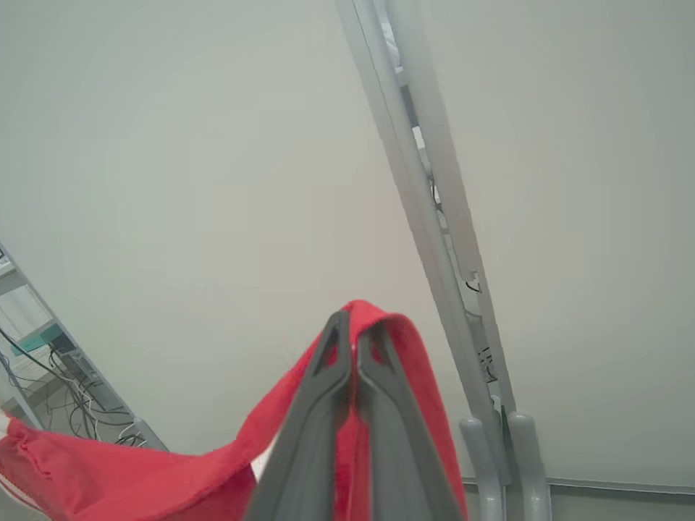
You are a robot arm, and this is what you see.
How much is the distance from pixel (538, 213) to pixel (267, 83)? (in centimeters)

36.4cm

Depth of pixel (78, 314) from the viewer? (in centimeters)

82.8cm

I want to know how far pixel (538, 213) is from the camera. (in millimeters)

413mm

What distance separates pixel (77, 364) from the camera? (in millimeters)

1428mm

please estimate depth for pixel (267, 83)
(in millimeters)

464mm

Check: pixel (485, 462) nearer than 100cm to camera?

Yes

